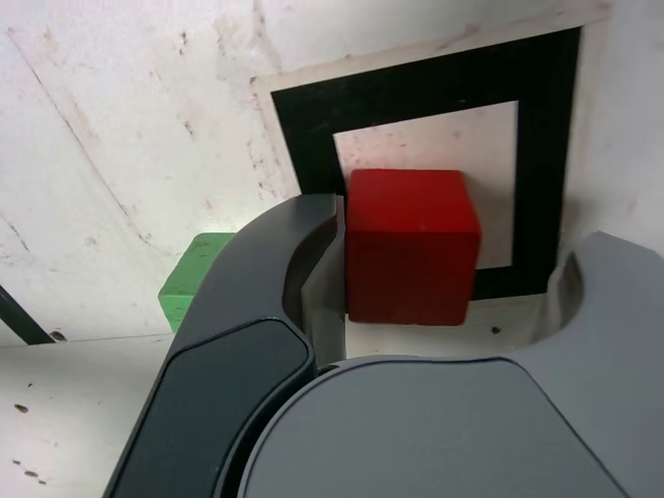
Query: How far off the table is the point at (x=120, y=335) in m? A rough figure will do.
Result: Approximately 0.00 meters.
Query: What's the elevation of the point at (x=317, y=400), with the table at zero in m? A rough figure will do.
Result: Approximately 0.10 meters.
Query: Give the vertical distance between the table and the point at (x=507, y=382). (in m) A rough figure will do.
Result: Approximately 0.10 meters.
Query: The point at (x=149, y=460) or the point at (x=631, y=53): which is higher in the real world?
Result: The point at (x=149, y=460).
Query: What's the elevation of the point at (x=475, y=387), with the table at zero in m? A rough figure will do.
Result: Approximately 0.10 meters.
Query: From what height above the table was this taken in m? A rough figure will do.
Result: Approximately 0.14 meters.
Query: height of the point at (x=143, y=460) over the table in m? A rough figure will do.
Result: Approximately 0.11 meters.
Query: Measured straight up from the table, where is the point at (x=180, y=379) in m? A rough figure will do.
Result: Approximately 0.10 meters.
